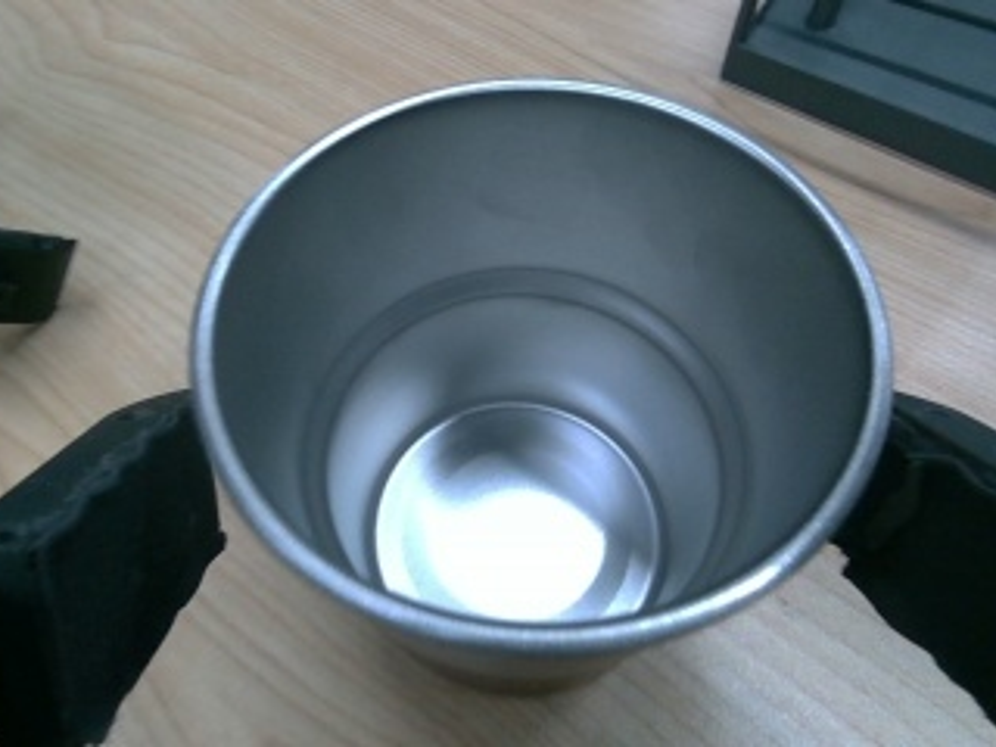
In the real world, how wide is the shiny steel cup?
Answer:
7.4 cm
